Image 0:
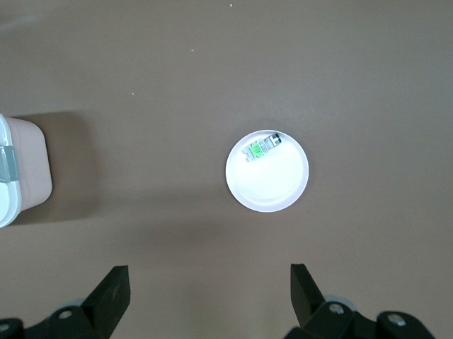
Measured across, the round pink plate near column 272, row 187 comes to 18.8cm.
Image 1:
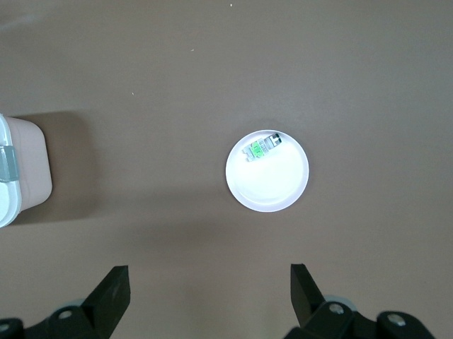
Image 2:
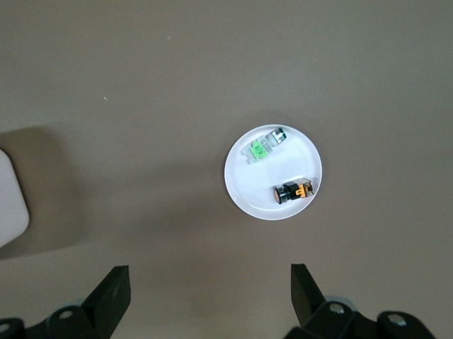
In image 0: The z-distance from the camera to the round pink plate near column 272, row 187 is 63.1cm.
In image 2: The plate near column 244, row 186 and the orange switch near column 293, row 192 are 9.7cm apart.
